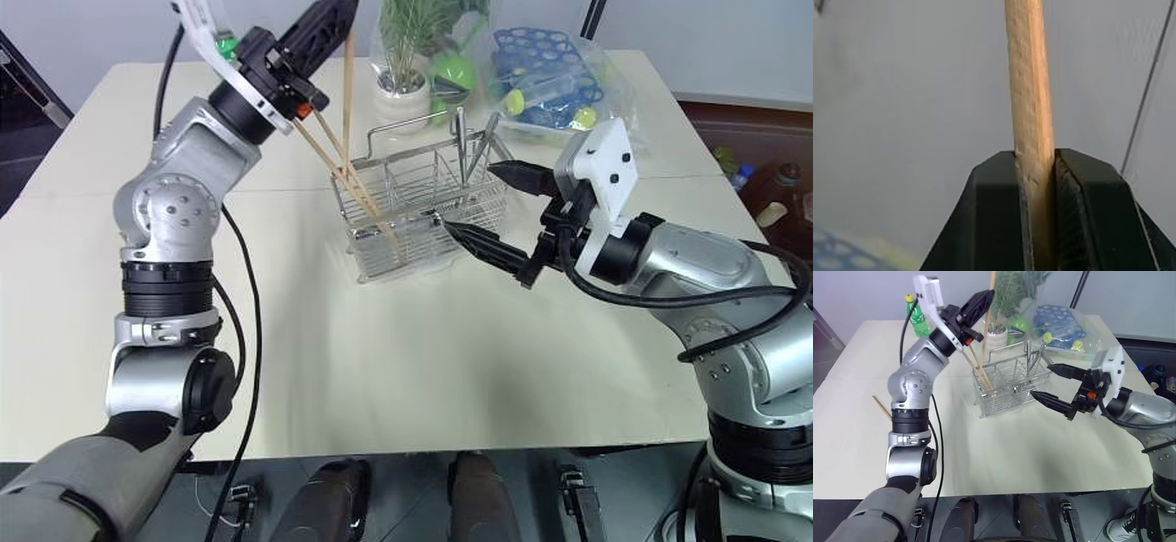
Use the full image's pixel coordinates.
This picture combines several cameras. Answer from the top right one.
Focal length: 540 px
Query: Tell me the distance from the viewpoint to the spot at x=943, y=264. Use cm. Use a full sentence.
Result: The depth of the spot at x=943, y=264 is 6.6 cm.
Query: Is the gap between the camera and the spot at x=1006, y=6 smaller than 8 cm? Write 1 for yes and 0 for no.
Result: 0
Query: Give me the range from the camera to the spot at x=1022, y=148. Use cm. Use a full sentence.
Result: The spot at x=1022, y=148 appears at a camera distance of 9.3 cm.
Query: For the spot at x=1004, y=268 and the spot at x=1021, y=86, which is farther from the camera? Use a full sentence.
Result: Comparing the spot at x=1021, y=86 and the spot at x=1004, y=268, the more distant object is the spot at x=1021, y=86.
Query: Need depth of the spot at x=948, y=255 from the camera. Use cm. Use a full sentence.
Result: From the lens, the spot at x=948, y=255 is about 6.7 cm away.
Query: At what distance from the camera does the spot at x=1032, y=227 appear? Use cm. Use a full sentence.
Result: In this image, the depth of the spot at x=1032, y=227 is roughly 8.9 cm.
